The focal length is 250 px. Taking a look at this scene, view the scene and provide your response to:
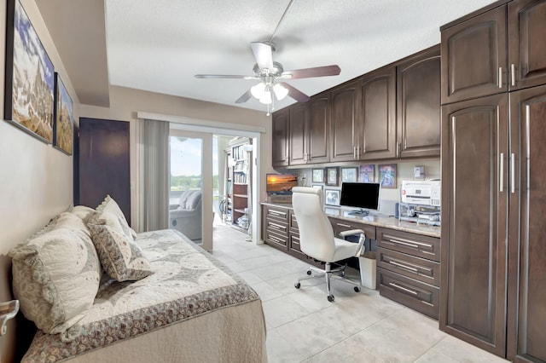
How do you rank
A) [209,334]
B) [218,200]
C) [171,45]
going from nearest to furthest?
[209,334]
[171,45]
[218,200]

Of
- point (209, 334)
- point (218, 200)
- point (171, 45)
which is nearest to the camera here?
point (209, 334)

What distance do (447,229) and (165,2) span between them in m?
2.72

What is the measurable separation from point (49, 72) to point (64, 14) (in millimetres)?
385

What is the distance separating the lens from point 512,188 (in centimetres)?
165

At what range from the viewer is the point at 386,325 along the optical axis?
207cm

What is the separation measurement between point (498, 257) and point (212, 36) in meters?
2.77

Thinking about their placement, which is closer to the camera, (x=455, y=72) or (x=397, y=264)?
(x=455, y=72)

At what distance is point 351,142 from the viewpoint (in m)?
3.19

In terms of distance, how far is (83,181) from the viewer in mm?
2760

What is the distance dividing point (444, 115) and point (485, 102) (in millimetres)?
273

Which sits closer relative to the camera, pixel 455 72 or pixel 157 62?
pixel 455 72

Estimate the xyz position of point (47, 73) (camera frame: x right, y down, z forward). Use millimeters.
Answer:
(-1394, -667, 1527)

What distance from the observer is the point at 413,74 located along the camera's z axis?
2502mm

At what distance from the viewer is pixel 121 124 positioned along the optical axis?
2.98m

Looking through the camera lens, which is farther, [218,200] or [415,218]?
[218,200]

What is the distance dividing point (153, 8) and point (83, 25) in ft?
1.65

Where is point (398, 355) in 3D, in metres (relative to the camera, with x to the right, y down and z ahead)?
(0.88, 1.22, 1.73)

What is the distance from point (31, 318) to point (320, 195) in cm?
204

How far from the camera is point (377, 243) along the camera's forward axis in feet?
8.47

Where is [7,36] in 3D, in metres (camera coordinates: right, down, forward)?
(-1.08, -0.59, 1.00)

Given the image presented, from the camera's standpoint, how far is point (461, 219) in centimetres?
191

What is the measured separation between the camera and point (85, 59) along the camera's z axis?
194cm
